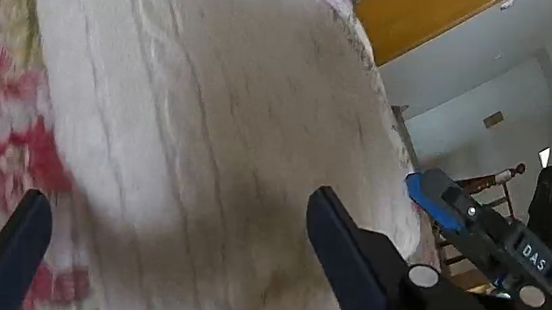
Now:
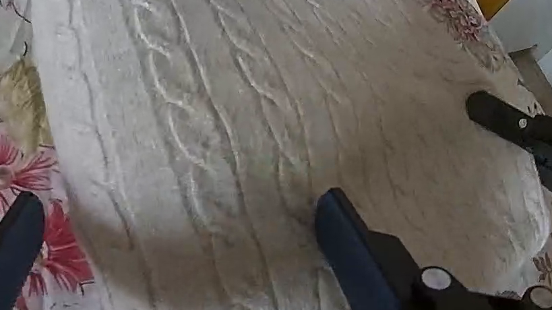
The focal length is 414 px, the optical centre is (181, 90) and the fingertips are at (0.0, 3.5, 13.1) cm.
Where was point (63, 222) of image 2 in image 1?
[45, 134]
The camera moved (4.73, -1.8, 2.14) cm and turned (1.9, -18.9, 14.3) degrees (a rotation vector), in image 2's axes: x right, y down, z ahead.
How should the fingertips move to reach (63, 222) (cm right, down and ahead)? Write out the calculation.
Match in image 1: (45, 134)
Lens distortion: large, but it mostly cancels out here
Corrected for the turn = (45, 134) rotated by (-1.9, 18.9, -14.3) degrees = (200, 160)
Disparity in x = 200 - 63 = 137 px
Pixels from centre = 200 - 181 = 19 px
Depth = (focal length * move right - pixels from centre * move ahead) / disparity = (414 * 4.73 - 19 * 2.14) / 137 = (1958.22 - 40.66) / 137 = 1917.56 / 137 = 14.0 cm
Right of the camera ≈ -4.3 cm
Down from the camera ≈ 4.8 cm
From the fingertips = (right, down, depth) - fingertips = (-4.3, 4.8, 14.0) - (0.0, 3.5, 13.1) = (-4.3, 1.3, 0.9) cm
Would closing now pinch that exact spot? maybe
